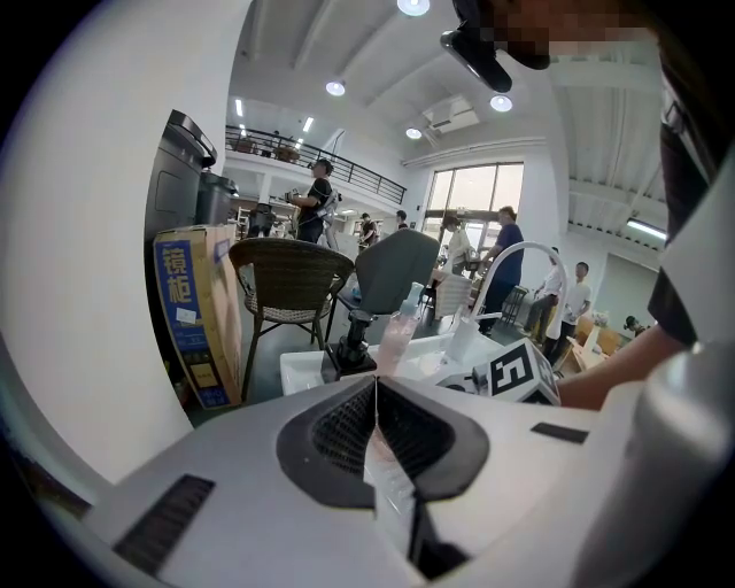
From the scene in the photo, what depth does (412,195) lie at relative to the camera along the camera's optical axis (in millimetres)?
5906

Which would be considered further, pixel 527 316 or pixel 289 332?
pixel 527 316

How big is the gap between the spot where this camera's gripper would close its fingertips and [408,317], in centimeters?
18.6

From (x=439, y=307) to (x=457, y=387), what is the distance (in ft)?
5.697

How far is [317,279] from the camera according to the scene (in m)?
0.606

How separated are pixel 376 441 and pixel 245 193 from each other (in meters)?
6.034

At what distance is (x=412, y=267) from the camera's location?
775 mm

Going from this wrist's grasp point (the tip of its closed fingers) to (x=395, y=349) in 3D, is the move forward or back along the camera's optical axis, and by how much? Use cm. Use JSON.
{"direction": "forward", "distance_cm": 18.0}

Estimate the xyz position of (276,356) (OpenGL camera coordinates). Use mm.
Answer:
(-558, -388, -938)

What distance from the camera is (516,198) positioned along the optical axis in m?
3.433

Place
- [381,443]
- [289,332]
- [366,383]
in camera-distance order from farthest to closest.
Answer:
[289,332]
[381,443]
[366,383]

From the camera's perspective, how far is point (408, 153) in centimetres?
542.2

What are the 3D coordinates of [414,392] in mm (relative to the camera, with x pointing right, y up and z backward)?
(23, -52, -81)

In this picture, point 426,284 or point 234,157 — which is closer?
point 426,284

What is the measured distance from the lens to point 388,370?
0.303m

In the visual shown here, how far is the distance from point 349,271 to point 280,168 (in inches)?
206.09

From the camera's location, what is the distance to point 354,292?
2.564 feet

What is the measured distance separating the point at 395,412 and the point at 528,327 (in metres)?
4.533

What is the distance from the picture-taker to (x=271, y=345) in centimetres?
102.2

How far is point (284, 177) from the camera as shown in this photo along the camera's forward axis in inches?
160.85

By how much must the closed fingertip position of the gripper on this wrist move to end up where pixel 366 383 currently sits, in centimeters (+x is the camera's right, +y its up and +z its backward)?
(-0.9, -0.1, 1.4)

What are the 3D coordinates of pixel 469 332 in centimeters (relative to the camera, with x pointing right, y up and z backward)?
(27.1, -10.9, -42.5)

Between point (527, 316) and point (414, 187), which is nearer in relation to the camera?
point (527, 316)

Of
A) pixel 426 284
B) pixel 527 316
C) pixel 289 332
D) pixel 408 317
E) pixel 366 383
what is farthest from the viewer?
pixel 527 316

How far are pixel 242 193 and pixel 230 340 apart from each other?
547.0 cm

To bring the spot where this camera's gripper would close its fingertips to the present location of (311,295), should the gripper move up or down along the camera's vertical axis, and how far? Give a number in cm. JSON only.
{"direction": "up", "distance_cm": 4.1}

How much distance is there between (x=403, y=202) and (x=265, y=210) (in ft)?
16.994
